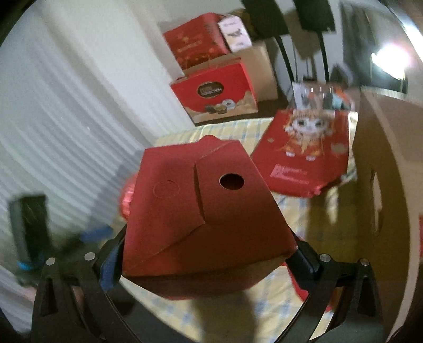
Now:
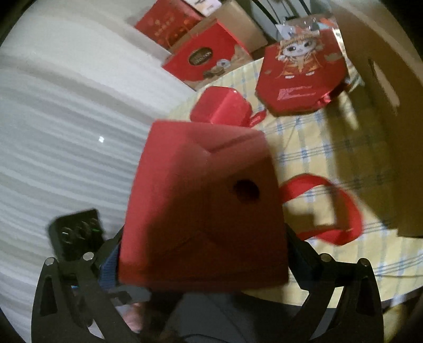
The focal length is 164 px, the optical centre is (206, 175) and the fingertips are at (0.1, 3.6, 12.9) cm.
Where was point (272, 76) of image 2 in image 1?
[273, 146]
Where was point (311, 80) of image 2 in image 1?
[309, 166]
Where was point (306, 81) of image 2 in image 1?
[304, 166]
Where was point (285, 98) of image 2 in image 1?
[277, 177]
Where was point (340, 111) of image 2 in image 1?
[325, 202]
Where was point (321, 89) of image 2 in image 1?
[315, 180]
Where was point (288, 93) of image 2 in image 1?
[283, 172]
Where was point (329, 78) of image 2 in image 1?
[327, 171]
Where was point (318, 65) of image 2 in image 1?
[322, 152]
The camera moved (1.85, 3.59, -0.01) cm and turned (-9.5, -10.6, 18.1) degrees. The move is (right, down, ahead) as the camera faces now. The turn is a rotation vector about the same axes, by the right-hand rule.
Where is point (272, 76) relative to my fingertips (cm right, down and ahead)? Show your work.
Same point in image 1: (273, 146)
Lens distortion: too large to triangulate
Depth: about 20.7 cm
Right of the camera: about 10.2 cm
Down from the camera: about -15.6 cm
Offset = (right, down, depth) - fingertips = (10.2, -15.6, 20.7) - (0.1, 3.6, 12.9) = (10.1, -19.2, 7.8) cm
If I closed now, would that point be between the fingertips? no
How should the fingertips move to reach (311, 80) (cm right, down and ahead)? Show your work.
Same point in image 1: (309, 166)
Lens distortion: too large to triangulate
Depth: about 15.1 cm
Right of the camera: about 13.3 cm
Down from the camera: about -12.2 cm
Offset = (right, down, depth) - fingertips = (13.3, -12.2, 15.1) - (0.1, 3.6, 12.9) = (13.2, -15.8, 2.2) cm
If I closed now, would that point be between the fingertips? no
